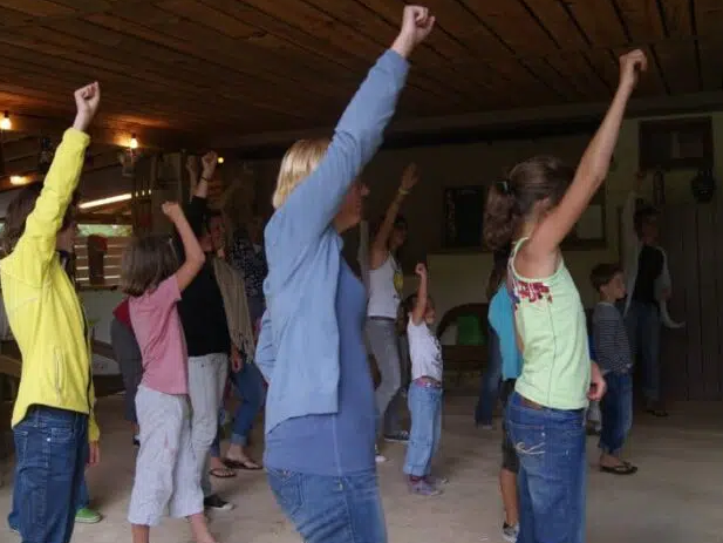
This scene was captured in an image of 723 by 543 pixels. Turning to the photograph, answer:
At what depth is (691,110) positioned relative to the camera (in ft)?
25.1

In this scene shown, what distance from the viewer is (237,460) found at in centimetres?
544

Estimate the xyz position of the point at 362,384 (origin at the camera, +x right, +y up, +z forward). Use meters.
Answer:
(0.00, -0.22, 1.76)

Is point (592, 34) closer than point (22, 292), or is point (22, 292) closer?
point (22, 292)

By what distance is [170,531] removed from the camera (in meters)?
4.32

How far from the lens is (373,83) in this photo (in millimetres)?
1637

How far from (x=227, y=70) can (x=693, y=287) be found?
454cm

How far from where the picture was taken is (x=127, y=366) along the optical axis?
18.3 ft

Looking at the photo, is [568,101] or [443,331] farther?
[443,331]

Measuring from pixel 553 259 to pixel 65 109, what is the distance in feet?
18.1

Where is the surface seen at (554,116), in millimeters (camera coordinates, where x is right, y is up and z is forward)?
(1686, 1351, 7692)

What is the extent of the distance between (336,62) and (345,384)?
3968 millimetres

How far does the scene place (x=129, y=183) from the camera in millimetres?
10819

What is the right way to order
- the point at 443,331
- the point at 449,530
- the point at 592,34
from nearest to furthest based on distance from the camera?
the point at 449,530 < the point at 592,34 < the point at 443,331

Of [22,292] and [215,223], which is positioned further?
[215,223]

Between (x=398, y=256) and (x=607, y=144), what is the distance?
8370 mm

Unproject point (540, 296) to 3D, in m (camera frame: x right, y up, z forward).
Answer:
(0.48, -0.07, 2.39)

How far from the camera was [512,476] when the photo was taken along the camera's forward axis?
3785mm

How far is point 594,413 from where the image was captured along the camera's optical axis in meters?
5.16

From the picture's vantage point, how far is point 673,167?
7.93 m

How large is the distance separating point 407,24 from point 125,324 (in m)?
3.67

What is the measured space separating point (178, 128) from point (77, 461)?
589 centimetres

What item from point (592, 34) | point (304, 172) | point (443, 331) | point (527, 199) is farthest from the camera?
point (443, 331)
